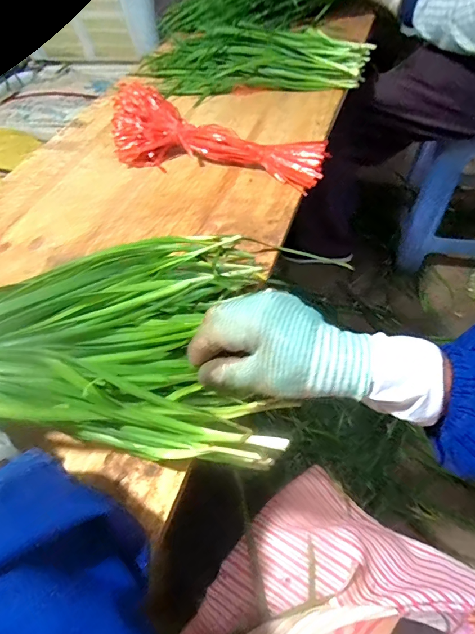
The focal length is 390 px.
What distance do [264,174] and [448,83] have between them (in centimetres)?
58.7

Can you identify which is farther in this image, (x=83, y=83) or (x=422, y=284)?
(x=83, y=83)

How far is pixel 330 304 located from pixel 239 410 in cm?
94.1

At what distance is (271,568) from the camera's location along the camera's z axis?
14.82 inches

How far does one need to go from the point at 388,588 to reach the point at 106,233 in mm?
484

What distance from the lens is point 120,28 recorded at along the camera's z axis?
4.819ft

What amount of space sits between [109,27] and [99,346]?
64.63 inches

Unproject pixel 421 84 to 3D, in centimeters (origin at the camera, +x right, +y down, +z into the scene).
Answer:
(39.9, -50.5, 85.4)

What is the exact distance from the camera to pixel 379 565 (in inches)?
14.66

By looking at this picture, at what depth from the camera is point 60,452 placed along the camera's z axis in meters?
0.32

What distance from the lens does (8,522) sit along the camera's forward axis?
0.22 m

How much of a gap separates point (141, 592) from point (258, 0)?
107.1 centimetres

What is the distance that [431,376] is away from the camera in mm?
267

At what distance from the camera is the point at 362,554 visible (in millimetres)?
372

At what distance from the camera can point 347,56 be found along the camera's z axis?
680mm

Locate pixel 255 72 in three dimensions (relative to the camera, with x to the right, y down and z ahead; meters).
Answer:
(0.033, -0.442, 0.713)

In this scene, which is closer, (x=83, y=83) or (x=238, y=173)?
(x=238, y=173)

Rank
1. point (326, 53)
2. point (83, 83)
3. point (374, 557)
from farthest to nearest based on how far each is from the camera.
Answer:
point (83, 83) > point (326, 53) > point (374, 557)

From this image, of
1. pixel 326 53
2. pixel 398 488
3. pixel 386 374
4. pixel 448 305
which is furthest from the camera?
pixel 448 305

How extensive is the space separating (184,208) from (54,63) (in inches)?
63.31

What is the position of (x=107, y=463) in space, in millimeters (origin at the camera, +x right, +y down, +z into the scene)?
(-105, 118, 316)

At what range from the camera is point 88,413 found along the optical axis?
0.29 meters

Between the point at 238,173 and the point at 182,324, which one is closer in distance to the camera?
the point at 182,324
